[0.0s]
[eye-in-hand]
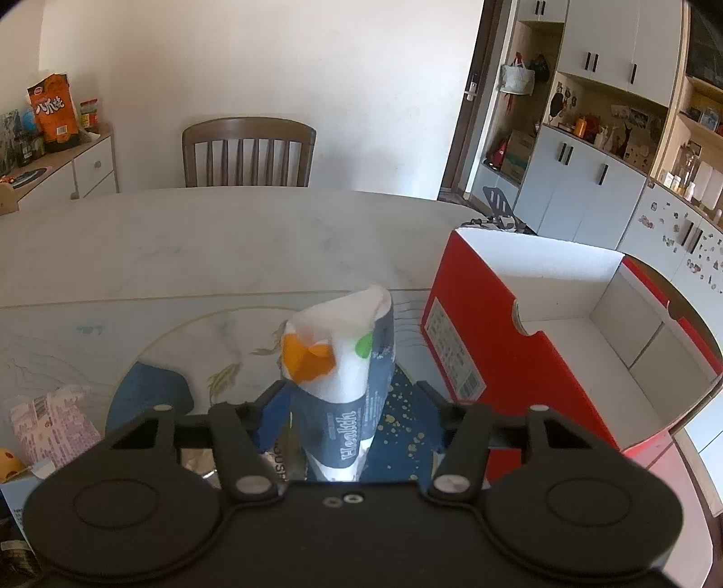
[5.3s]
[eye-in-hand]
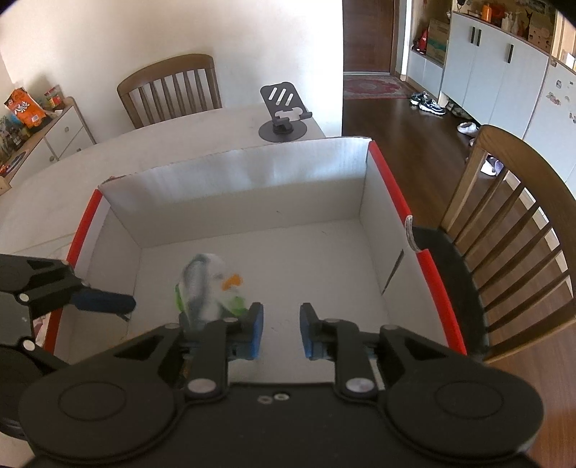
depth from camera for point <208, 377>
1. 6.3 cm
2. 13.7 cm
1. 6.3 cm
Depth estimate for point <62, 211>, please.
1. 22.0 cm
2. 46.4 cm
2. 46.4 cm
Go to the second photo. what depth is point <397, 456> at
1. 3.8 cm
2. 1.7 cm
1. 3.8 cm
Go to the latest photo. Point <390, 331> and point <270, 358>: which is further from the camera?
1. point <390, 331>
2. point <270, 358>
2. point <270, 358>
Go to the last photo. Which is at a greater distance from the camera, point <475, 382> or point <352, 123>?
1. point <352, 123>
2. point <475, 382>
1. point <352, 123>
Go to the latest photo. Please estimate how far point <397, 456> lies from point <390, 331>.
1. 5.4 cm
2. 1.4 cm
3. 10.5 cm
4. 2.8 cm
1. 5.4 cm
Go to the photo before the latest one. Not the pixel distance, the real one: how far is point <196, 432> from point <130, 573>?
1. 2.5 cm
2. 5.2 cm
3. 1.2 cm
2. 5.2 cm
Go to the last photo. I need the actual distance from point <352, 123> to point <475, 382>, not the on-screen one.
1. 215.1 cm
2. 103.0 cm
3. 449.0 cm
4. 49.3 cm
1. 215.1 cm
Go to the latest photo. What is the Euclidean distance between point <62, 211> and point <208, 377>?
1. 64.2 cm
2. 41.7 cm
1. 64.2 cm
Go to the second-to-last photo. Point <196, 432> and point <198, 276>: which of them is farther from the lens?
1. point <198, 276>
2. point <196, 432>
1. point <198, 276>
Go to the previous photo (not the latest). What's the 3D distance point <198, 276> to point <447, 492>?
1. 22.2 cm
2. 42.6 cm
2. 42.6 cm
